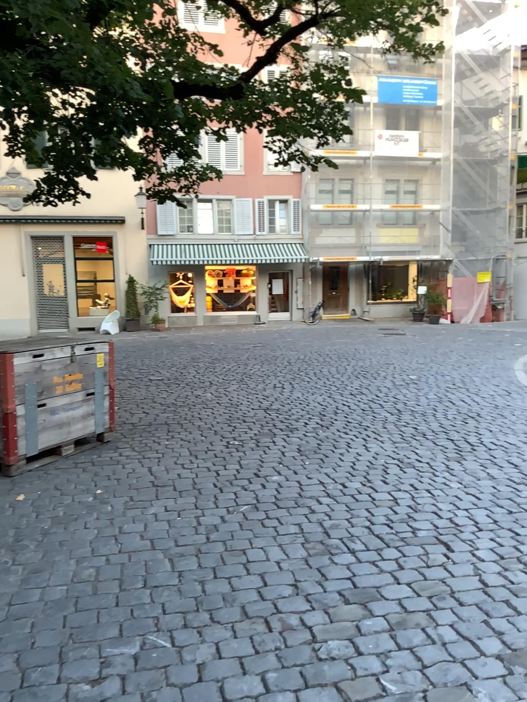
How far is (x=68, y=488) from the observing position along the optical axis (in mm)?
4102

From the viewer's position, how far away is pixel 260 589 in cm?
273

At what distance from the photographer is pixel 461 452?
4906mm

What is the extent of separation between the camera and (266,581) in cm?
281

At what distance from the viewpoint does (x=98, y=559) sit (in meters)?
3.04

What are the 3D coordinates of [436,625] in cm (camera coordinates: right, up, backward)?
(73, -118, -244)

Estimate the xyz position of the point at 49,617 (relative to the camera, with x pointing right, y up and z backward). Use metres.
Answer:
(-0.92, -1.19, -2.52)

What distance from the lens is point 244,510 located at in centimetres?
372

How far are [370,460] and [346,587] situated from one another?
80.9 inches

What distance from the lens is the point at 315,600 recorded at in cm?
263

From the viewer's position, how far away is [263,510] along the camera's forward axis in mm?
3721

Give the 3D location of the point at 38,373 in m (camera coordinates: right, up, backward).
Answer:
(-1.79, -0.24, -4.66)

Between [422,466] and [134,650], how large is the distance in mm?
2909

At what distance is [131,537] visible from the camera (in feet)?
10.8

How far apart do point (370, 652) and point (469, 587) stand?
746 mm

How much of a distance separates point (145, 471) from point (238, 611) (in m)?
2.10
